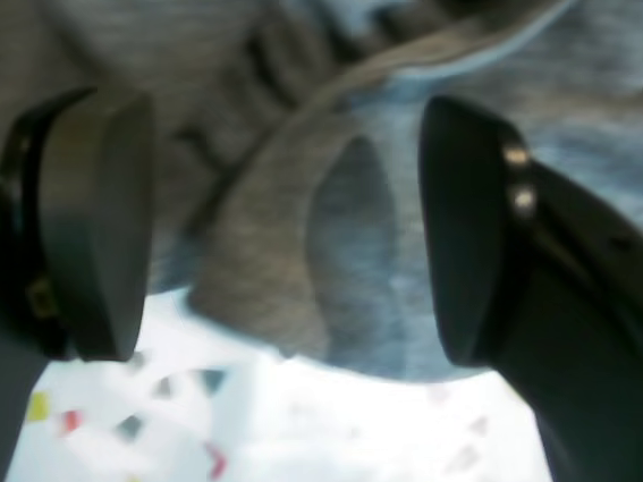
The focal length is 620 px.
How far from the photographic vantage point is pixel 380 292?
152mm

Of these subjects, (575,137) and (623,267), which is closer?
(623,267)

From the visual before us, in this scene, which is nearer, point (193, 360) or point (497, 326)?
point (497, 326)

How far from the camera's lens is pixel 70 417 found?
0.534ft

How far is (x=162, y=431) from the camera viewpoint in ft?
0.557

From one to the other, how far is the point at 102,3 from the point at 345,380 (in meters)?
0.118

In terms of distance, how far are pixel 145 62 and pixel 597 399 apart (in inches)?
4.53

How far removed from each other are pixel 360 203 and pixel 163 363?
0.069 meters

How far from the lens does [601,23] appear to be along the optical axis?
14.4cm

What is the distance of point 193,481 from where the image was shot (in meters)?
0.174

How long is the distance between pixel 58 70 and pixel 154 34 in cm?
2.4

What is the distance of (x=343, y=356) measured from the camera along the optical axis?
15.5 centimetres

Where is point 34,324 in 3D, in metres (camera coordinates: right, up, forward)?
(-0.041, -0.012, 0.087)

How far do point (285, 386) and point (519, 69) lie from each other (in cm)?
10.3

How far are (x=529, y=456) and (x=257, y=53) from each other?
145mm

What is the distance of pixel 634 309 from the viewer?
0.221ft

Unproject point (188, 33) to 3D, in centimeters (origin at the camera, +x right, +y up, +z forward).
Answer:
(-3.2, 5.0, 14.3)

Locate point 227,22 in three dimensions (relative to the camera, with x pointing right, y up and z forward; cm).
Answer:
(-2.3, 5.3, 14.6)

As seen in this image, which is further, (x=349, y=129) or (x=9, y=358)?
(x=349, y=129)

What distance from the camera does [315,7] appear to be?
15.0 centimetres

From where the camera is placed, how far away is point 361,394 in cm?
18.3
